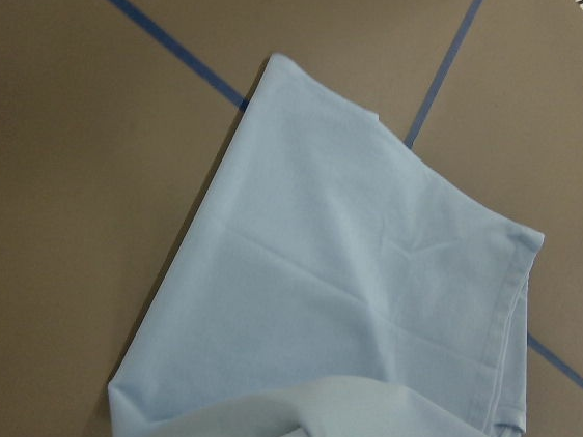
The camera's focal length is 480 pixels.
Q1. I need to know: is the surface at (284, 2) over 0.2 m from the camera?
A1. Yes.

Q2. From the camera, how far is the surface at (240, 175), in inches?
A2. About 14.3 in.

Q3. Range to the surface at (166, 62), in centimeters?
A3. About 34.7 cm.

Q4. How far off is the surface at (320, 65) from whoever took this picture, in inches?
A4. About 16.1 in.

